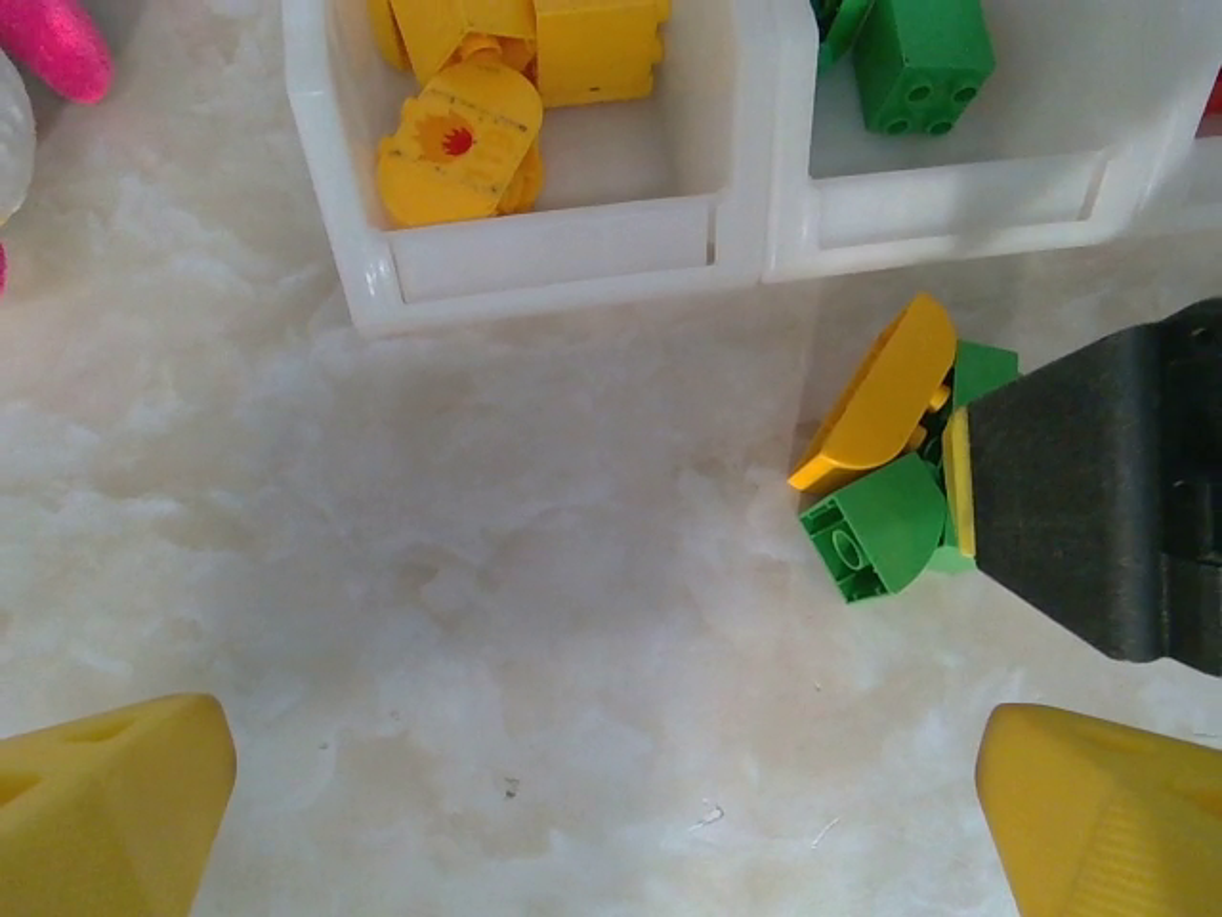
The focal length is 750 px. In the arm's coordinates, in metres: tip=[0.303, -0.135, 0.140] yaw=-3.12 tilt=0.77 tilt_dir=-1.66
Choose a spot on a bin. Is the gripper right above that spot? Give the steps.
Bin: pixel (554, 258)
Going straight down, the gripper lands at: (557, 719)
Error right in the image ≈ -0.005 m
Error up in the image ≈ 0.122 m
Image right, in the arm's axes = (cos(yaw), sin(yaw)) = (cos(-3.12), sin(-3.12)) = (-1.000, -0.022)
Image up, in the arm's axes = (-sin(yaw), cos(yaw)) = (0.022, -1.000)
Move = error right × image right + error up × image up = -0.005 × (-1.000, -0.022) + 0.122 × (0.022, -1.000) = (0.008, -0.122) m
New position = tip + move = (0.303, -0.135) + (0.008, -0.122) = (0.311, -0.257) m
Distance to move = √(0.008² + (-0.122)²) = 0.122 m
Lined up (within 0.02 m)? 0.122 ≥ 0.02, so no
